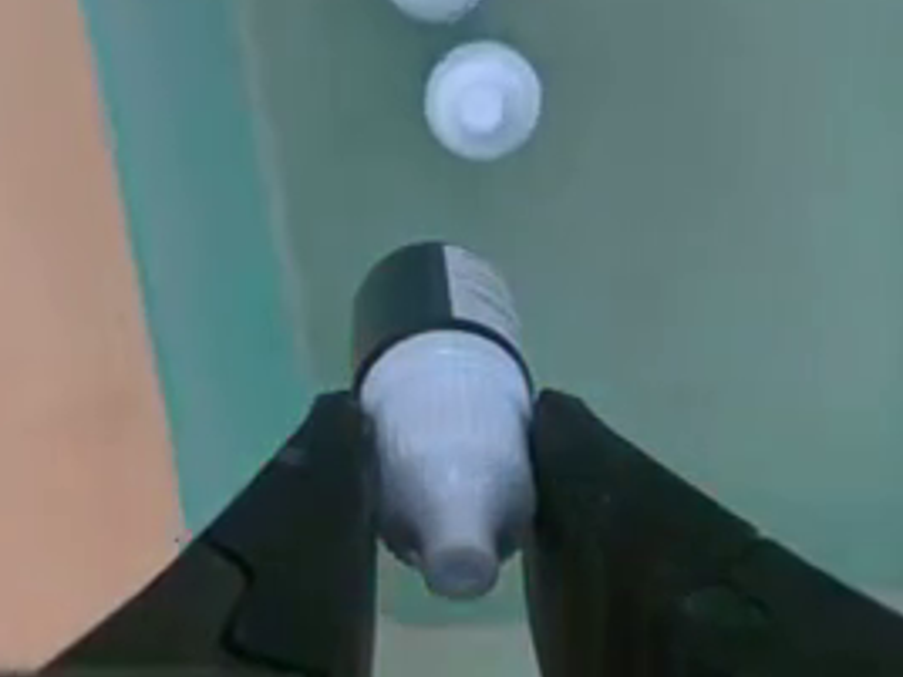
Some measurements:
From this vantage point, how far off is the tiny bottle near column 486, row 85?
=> I'd say 160 millimetres.
